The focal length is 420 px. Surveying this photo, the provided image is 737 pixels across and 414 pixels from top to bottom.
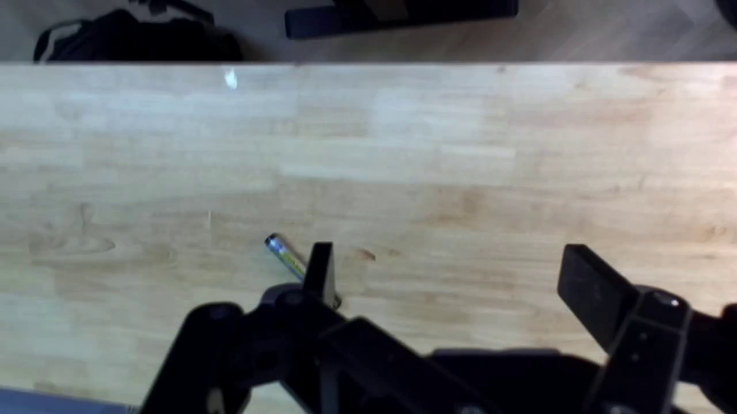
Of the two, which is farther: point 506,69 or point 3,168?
point 3,168

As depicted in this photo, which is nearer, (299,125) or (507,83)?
(507,83)

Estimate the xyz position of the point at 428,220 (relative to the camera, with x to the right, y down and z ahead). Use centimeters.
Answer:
(7.0, 1.3, 51.3)

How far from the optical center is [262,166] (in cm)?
53.2

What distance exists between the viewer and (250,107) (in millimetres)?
517

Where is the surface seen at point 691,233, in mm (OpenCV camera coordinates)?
(354, 27, 466)

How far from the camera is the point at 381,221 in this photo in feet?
1.71

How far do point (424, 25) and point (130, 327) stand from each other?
39.93 inches

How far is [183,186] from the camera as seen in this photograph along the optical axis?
1.826ft

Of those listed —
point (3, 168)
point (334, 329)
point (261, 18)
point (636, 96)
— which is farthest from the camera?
point (261, 18)

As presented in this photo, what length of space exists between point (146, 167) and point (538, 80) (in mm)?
496

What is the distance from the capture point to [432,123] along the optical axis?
1.593 feet

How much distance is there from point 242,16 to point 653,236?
123.3 centimetres

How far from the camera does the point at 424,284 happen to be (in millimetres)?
532

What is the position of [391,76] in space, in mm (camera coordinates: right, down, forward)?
(24, -152, 481)

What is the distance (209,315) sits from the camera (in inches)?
4.13

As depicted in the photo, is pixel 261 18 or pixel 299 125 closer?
pixel 299 125

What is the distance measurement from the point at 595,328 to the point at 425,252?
1.271ft

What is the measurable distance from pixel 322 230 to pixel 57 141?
385 mm

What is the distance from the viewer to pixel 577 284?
14.7 centimetres

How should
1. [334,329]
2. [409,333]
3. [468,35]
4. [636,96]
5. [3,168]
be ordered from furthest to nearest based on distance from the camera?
[468,35]
[3,168]
[409,333]
[636,96]
[334,329]

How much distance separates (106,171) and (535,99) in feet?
1.81

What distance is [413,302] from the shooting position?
21.26 inches
